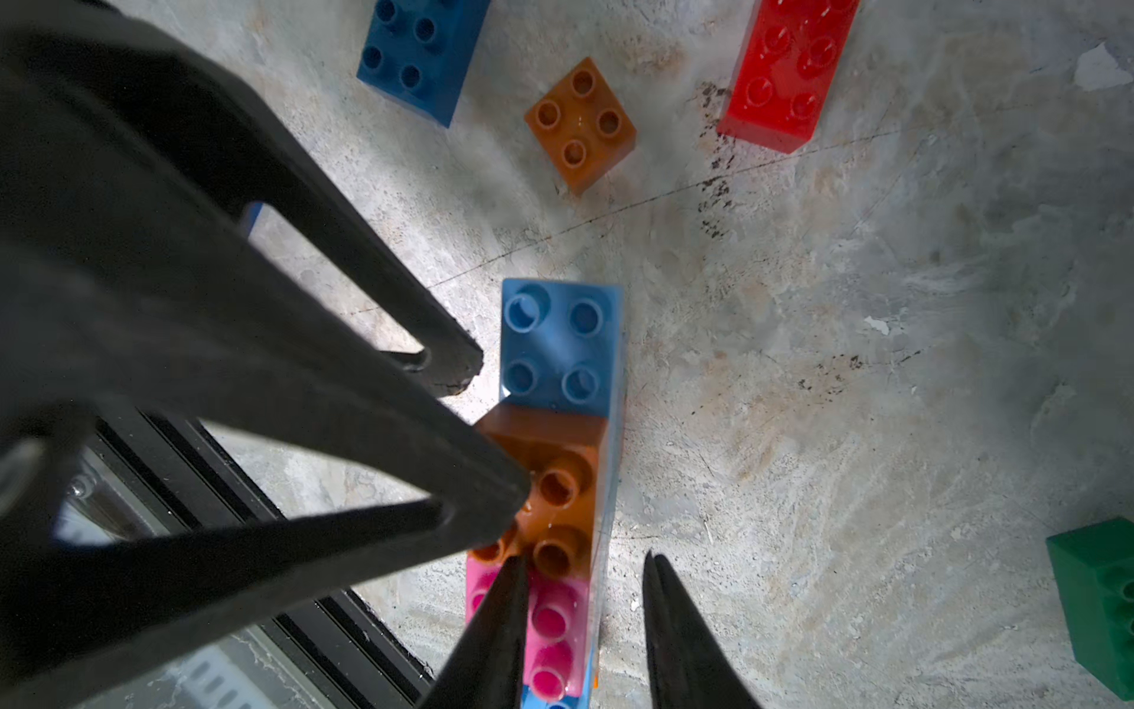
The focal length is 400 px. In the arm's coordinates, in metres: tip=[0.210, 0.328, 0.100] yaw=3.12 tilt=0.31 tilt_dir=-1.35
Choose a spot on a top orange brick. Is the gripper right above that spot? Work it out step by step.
Top orange brick: at (585, 131)
Going straight down, the gripper lands at: (576, 578)
Error right in the image ≈ -0.004 m
Error up in the image ≈ 0.117 m
Image right, in the arm's axes = (cos(yaw), sin(yaw)) = (cos(3.12), sin(3.12)) = (-1.000, 0.022)
Image up, in the arm's axes = (-sin(yaw), cos(yaw)) = (-0.022, -1.000)
Move = error right * image right + error up * image up = -0.004 * (-1.000, 0.022) + 0.117 * (-0.022, -1.000) = (0.001, -0.117) m
New position = tip + move = (0.210, 0.328) + (0.001, -0.117) = (0.211, 0.211) m
Length of the move = sqrt(0.001^2 + (-0.117)^2) = 0.117 m
Lined up (within 0.02 m)? 0.117 >= 0.02, so no
